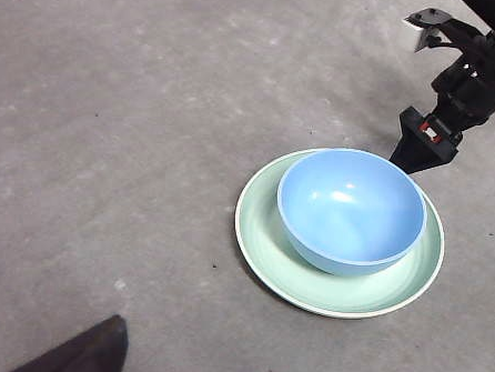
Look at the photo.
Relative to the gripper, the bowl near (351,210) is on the right.
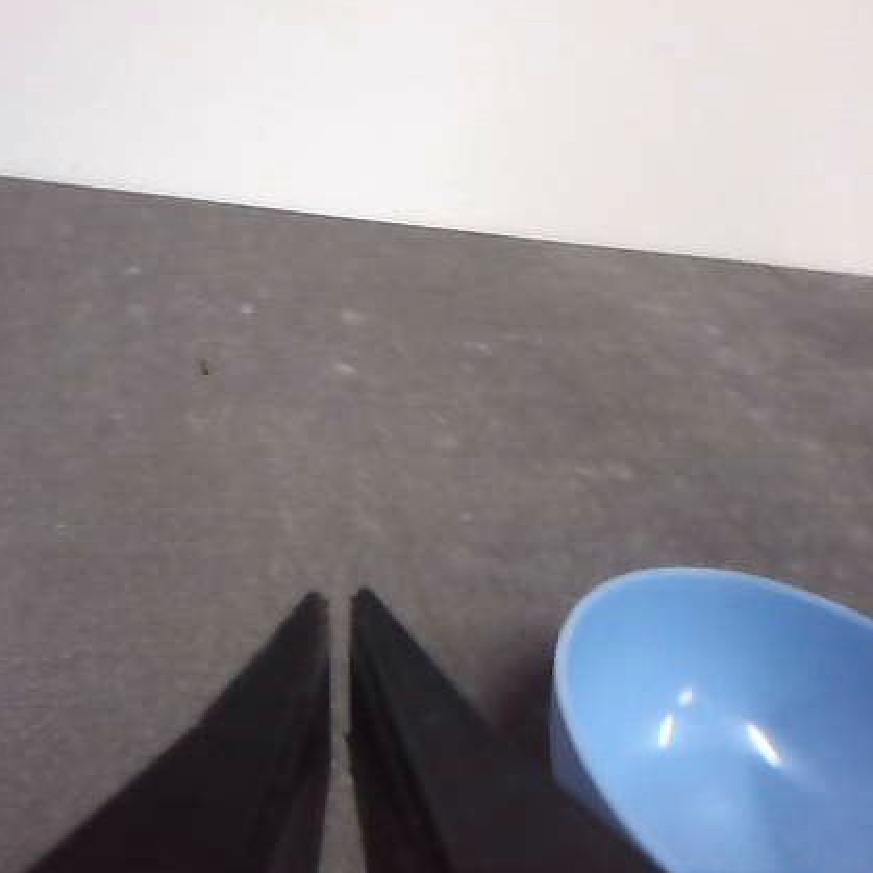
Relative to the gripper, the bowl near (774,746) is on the right.
